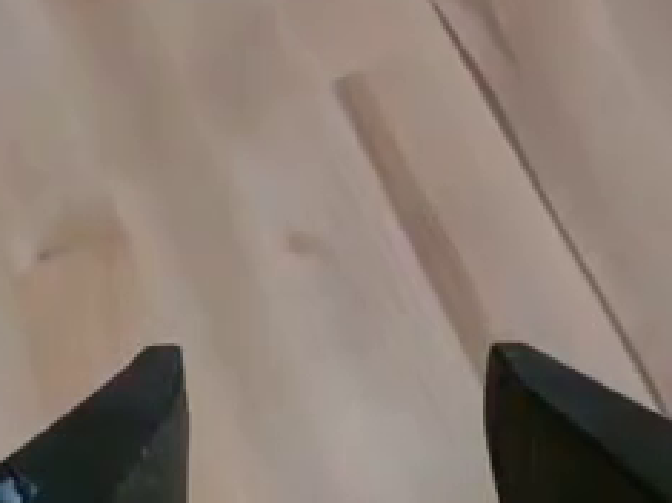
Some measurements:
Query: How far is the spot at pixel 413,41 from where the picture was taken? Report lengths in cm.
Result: 32.7
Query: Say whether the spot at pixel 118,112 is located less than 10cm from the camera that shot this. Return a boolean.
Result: false
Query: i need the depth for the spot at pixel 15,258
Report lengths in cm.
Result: 32.8
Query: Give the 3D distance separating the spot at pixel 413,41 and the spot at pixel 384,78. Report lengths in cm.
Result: 1.7
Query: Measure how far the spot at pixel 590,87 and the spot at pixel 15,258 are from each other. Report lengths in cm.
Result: 20.8
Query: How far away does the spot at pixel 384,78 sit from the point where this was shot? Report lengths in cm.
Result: 32.5
